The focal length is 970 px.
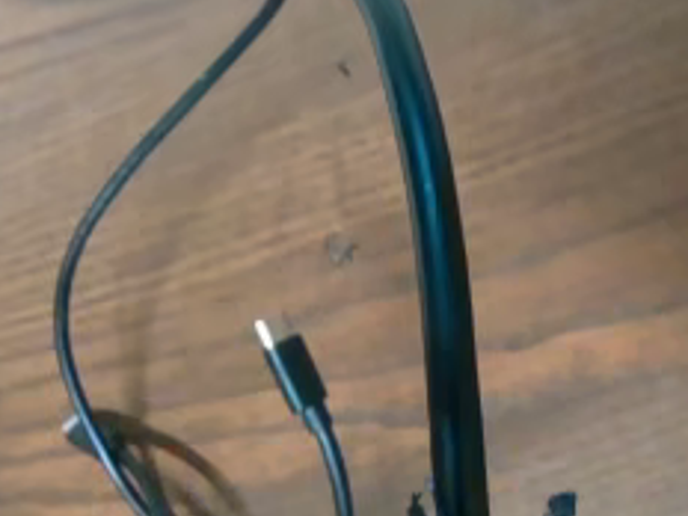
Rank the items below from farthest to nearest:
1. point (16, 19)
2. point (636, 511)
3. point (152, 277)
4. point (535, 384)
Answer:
1. point (16, 19)
2. point (152, 277)
3. point (535, 384)
4. point (636, 511)

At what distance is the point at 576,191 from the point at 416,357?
74 millimetres

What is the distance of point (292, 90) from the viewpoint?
36.3 centimetres

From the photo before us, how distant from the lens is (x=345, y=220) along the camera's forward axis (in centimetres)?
33.7

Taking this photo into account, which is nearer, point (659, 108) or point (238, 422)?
point (659, 108)

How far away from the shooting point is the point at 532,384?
0.291 m

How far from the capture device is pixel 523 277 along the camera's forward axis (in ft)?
0.993

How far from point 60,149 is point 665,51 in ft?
0.785

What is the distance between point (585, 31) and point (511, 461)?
0.145 metres

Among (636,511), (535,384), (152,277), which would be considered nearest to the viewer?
(636,511)

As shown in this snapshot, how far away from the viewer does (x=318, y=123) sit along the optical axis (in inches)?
13.92

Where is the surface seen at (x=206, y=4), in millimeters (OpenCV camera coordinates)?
(-53, -101, 393)

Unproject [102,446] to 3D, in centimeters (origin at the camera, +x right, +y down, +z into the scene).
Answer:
(-8.3, 6.6, 34.8)

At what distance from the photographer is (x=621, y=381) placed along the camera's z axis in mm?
280

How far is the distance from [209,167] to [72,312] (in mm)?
75

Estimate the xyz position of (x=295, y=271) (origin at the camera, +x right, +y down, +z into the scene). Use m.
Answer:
(-0.016, 0.005, 0.340)

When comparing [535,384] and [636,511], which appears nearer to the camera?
[636,511]

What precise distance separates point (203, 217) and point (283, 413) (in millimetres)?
82

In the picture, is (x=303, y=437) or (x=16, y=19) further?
(x=16, y=19)

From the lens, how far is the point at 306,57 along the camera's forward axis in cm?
36.5

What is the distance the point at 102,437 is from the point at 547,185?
0.584 feet

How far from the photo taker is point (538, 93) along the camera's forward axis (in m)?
0.320

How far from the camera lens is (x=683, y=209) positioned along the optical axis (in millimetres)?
287
